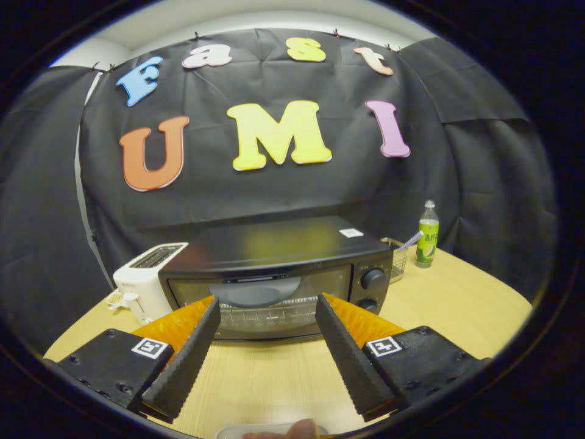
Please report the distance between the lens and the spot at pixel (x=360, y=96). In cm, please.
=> 67.1 cm
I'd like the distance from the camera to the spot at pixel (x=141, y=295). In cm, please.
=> 23.7 cm
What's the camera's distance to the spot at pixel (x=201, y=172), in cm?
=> 60.3 cm
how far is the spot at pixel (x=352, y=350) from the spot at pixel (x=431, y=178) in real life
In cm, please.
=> 98.3 cm
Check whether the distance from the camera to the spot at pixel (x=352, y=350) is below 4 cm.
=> no
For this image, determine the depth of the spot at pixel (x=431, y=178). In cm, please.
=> 74.7 cm
